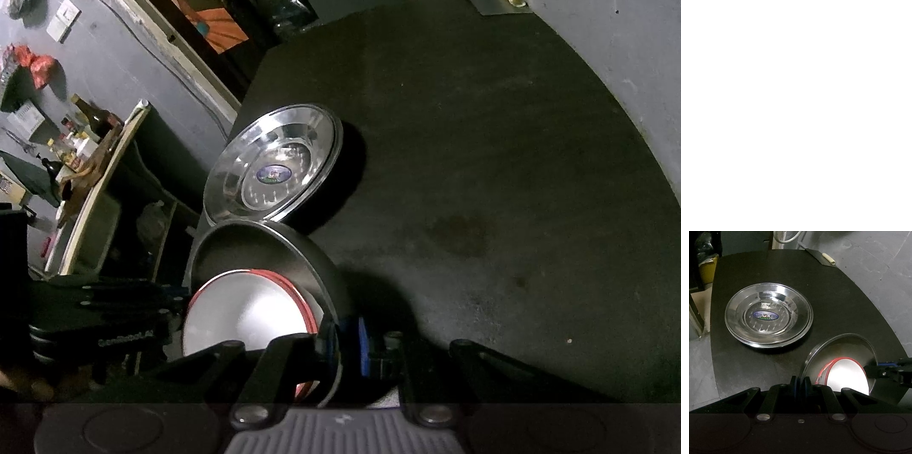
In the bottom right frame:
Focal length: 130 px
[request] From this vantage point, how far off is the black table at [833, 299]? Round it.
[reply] 33 cm
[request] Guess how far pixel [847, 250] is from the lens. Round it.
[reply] 39 cm
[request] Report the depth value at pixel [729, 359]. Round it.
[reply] 19 cm
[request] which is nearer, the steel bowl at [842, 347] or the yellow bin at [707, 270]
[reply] the steel bowl
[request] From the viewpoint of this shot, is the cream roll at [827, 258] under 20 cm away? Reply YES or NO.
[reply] NO
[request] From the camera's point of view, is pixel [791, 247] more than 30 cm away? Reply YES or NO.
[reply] YES
